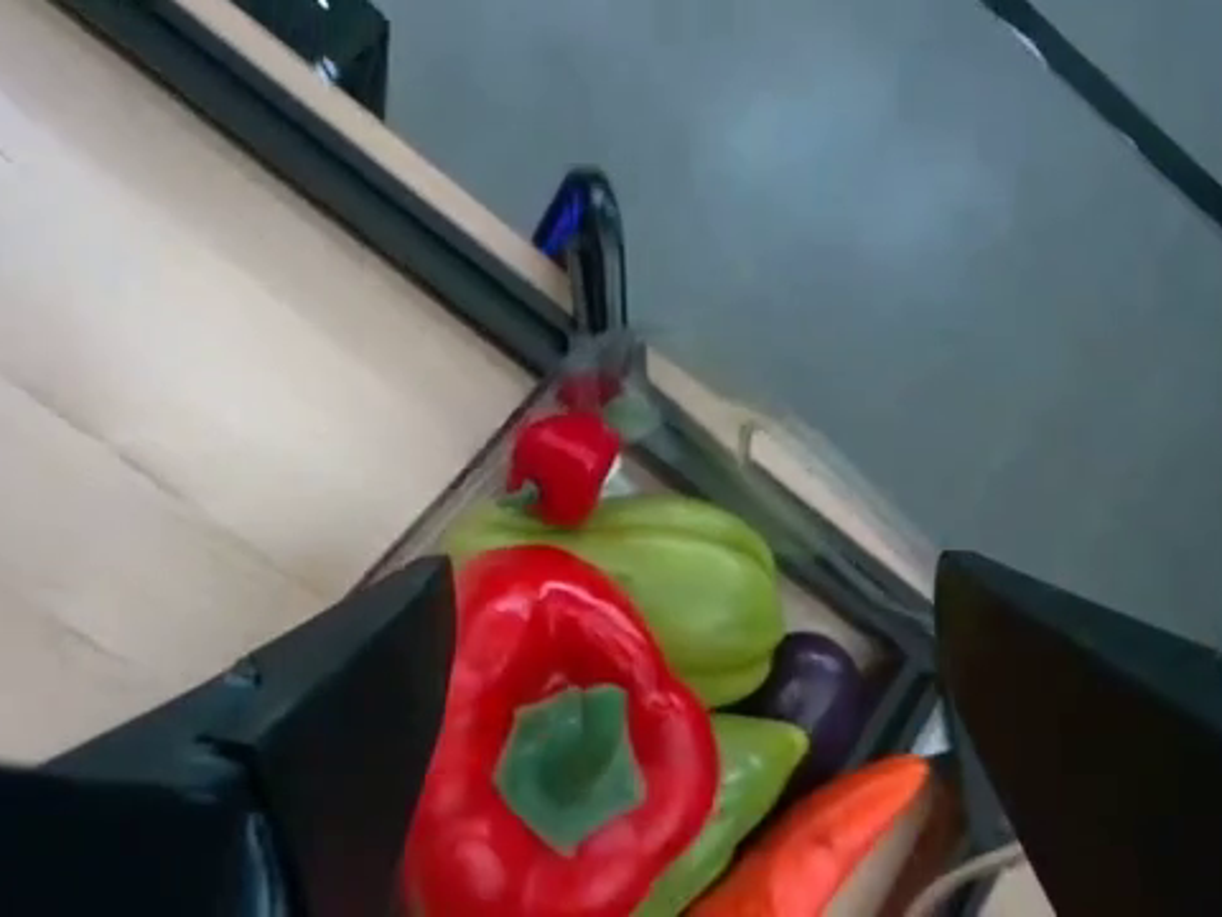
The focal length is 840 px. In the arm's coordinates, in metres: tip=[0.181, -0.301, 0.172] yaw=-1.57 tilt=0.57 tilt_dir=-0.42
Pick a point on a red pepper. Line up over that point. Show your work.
Red pepper: pixel (551, 722)
Spot straight below the gripper: (571, 601)
Error right in the picture ~ -0.005 m
Error up in the picture ~ -0.023 m
Picture right, in the arm's axes = (cos(yaw), sin(yaw)) = (cos(-1.57), sin(-1.57)) = (0.001, -1.000)
Picture up, in the arm's axes = (-sin(yaw), cos(yaw)) = (1.000, 0.001)
Move = error right * picture right + error up * picture up = -0.005 * (0.001, -1.000) + (-0.023) * (1.000, 0.001) = (-0.023, 0.005) m
Target = tip + move = (0.181, -0.301) + (-0.023, 0.005) = (0.158, -0.296) m
Distance to move = sqrt((-0.023)**2 + 0.005**2) = 0.024 m
Lined up before moving (within 0.02 m)? 0.024 >= 0.02, so no
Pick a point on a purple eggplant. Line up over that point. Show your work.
Purple eggplant: pixel (813, 686)
Spot straight below the gripper: (571, 601)
Error right in the picture ~ 0.102 m
Error up in the picture ~ -0.028 m
Picture right, in the arm's axes = (cos(yaw), sin(yaw)) = (cos(-1.57), sin(-1.57)) = (0.001, -1.000)
Picture up, in the arm's axes = (-sin(yaw), cos(yaw)) = (1.000, 0.001)
Move = error right * picture right + error up * picture up = 0.102 * (0.001, -1.000) + (-0.028) * (1.000, 0.001) = (-0.028, -0.102) m
Target = tip + move = (0.181, -0.301) + (-0.028, -0.102) = (0.153, -0.403) m
Distance to move = sqrt((-0.028)**2 + (-0.102)**2) = 0.106 m
Lined up before moving (within 0.02 m)? 0.106 >= 0.02, so no
